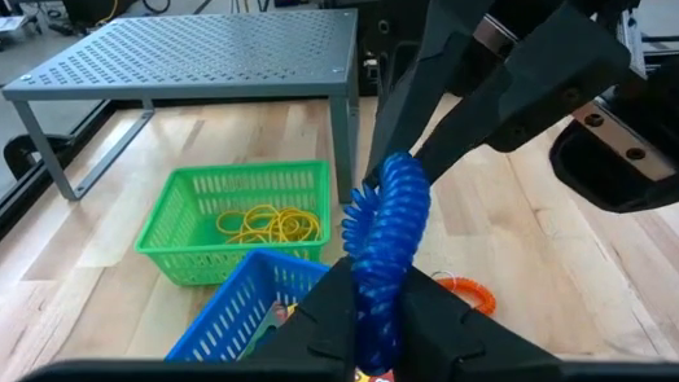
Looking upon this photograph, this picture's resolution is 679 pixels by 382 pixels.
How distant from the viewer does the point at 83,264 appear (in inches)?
15.17

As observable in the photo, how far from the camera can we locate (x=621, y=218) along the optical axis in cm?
40.1

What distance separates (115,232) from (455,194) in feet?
1.15

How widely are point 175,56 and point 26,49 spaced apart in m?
4.27

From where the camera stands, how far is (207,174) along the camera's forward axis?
1.320ft

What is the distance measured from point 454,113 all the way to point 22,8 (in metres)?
5.10

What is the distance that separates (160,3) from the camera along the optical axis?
4351mm

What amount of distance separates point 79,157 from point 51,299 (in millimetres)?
246

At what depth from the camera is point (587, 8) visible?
0.471 feet

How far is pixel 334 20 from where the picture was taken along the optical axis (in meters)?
0.49

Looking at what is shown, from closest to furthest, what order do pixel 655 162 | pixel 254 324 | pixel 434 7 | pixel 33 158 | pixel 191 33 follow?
1. pixel 434 7
2. pixel 655 162
3. pixel 254 324
4. pixel 191 33
5. pixel 33 158

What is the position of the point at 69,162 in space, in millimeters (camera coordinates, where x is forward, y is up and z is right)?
(525, 36, -344)

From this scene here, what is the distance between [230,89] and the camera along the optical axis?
362 millimetres

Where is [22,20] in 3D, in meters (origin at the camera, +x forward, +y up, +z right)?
(3.713, 1.539, -2.852)

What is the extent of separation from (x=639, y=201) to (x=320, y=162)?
277 millimetres

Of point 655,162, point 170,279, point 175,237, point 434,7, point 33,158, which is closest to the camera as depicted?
point 434,7

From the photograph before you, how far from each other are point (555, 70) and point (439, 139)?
4.4 cm

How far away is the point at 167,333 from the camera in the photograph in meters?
0.32

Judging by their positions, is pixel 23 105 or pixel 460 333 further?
pixel 23 105

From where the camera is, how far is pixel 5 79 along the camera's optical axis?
3128mm

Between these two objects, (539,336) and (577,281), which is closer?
(539,336)

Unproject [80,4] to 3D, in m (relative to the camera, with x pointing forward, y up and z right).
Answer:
(3.638, 1.639, -2.271)

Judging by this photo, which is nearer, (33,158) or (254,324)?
(254,324)
